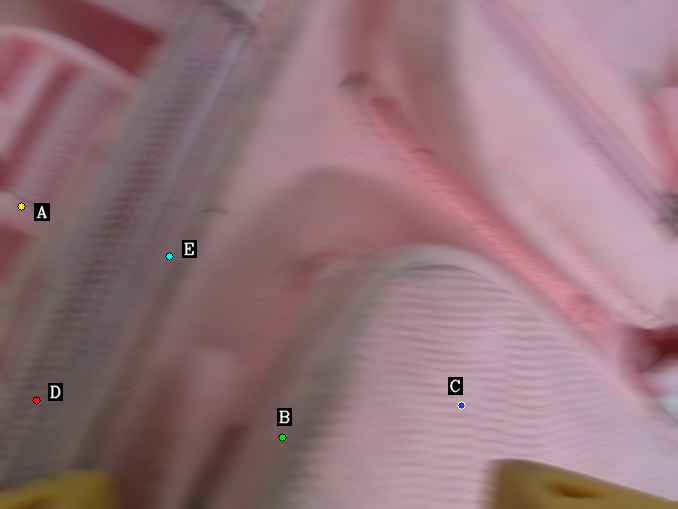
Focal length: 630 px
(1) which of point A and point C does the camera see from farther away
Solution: That would be point C.
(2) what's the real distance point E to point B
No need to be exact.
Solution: Approximately 35 mm.
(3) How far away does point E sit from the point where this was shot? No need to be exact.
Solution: Estimated at 96 mm.
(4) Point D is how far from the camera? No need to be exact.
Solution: The depth is 88 mm.
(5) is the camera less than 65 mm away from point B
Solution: No
